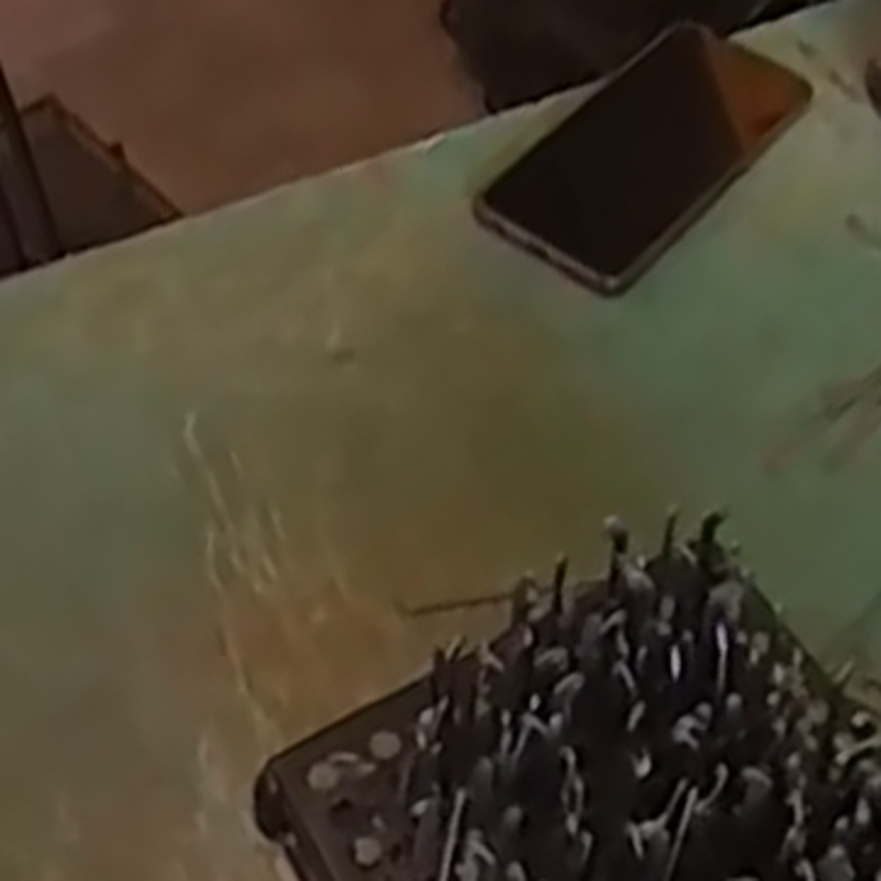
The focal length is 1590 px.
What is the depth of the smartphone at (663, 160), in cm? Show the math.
Edge pixels: (537, 255), (745, 47)
True size across the line of sight ≈ 12.6 cm
Size in pixels = √((745 - 537)² + (255 - 47)²) = 294 px
Distance from the camera = focal length × true size / size in pixels = 1590 × 12.6 / 294 = 68.1 cm
